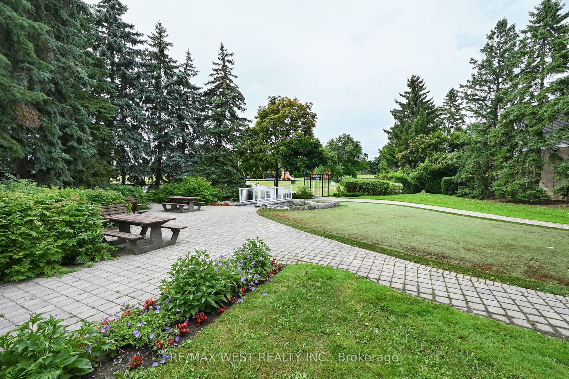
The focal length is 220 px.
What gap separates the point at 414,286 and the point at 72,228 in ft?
18.5

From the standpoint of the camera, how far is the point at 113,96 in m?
14.2

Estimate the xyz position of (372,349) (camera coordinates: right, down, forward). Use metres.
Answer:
(0.75, 1.36, 1.84)

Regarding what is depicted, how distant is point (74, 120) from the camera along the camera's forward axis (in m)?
9.60

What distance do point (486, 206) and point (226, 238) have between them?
14.0 meters

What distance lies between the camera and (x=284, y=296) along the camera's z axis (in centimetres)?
265

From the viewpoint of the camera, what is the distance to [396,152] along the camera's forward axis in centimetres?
2609

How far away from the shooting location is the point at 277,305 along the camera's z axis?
96.7 inches

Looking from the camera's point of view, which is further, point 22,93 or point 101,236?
point 22,93

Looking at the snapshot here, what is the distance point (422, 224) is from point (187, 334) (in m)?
7.87

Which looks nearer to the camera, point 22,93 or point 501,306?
point 501,306

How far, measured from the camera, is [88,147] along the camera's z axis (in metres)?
9.59

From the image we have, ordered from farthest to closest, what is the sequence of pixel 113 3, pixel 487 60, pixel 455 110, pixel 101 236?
pixel 455 110, pixel 487 60, pixel 113 3, pixel 101 236

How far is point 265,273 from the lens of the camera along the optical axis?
328 centimetres

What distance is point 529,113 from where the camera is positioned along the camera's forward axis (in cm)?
1261

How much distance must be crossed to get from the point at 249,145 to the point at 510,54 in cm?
1847

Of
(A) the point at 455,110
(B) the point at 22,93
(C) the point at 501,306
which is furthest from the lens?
(A) the point at 455,110

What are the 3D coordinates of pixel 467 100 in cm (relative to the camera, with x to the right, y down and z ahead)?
(1465, -716, 1736)

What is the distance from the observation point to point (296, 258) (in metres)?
4.24

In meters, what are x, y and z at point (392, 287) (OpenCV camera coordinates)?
(1.52, 1.38, 3.04)

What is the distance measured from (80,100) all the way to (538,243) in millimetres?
16975

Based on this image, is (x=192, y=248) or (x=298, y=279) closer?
(x=298, y=279)

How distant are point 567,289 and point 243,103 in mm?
18102
